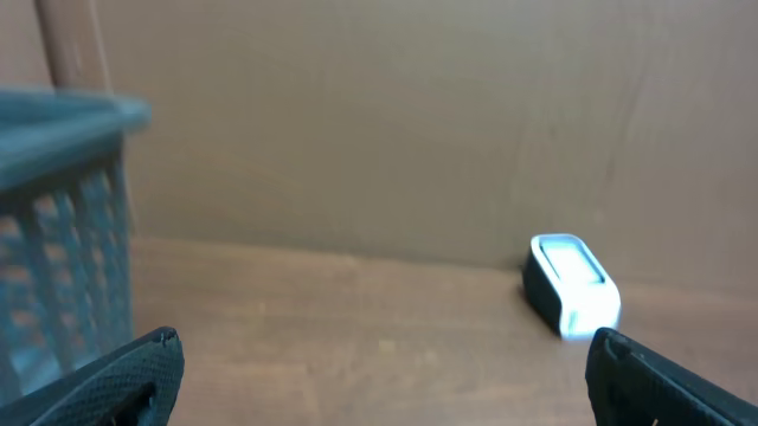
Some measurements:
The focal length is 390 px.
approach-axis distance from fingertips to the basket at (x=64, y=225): 12 cm
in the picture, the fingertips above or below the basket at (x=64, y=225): Below
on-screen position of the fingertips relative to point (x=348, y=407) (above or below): Above
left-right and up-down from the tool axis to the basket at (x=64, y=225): Left: 18 cm; down: 3 cm
